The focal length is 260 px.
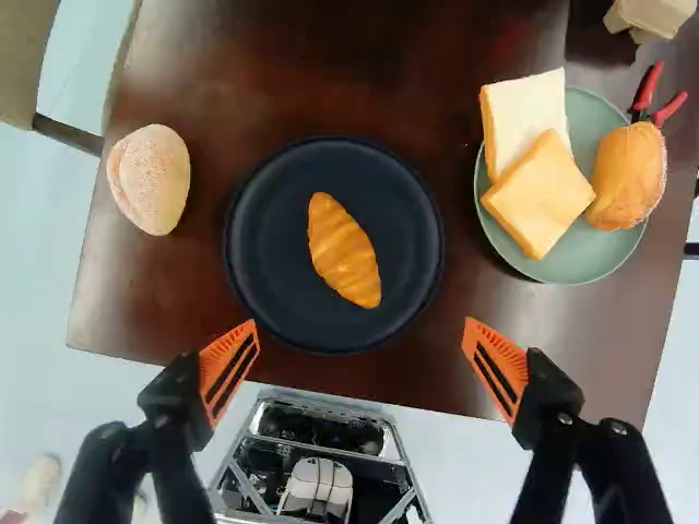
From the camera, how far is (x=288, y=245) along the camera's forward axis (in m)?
0.31

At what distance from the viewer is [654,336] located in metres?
0.37

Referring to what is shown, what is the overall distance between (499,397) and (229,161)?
34.7cm

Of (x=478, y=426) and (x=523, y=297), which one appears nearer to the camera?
(x=523, y=297)

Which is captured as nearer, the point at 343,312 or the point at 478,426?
the point at 343,312

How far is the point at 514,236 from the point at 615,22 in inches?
13.19

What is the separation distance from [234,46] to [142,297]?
0.32m

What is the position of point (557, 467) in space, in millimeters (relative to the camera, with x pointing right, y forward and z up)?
(66, 85, -66)

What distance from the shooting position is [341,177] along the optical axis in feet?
1.03

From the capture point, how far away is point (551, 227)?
323 millimetres

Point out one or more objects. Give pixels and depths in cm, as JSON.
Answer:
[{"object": "croissant", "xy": [344, 251], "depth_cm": 27.7}]

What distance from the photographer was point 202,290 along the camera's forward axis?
1.011 feet

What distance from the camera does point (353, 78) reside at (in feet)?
1.04

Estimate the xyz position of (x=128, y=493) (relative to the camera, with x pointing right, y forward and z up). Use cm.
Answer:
(-9.0, 9.5, -8.6)

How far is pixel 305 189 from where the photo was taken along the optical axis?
312 mm

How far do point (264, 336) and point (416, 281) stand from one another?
0.652ft

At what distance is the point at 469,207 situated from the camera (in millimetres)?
339
